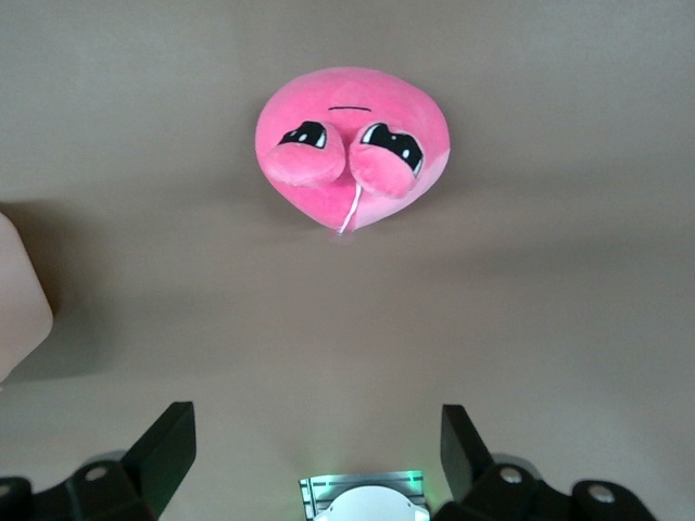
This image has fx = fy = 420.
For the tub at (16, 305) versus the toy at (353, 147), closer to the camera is the toy.
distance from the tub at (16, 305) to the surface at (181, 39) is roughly 14in
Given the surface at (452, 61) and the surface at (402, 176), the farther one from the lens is the surface at (452, 61).
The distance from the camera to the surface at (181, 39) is 17in.
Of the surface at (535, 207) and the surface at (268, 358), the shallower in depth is the surface at (535, 207).
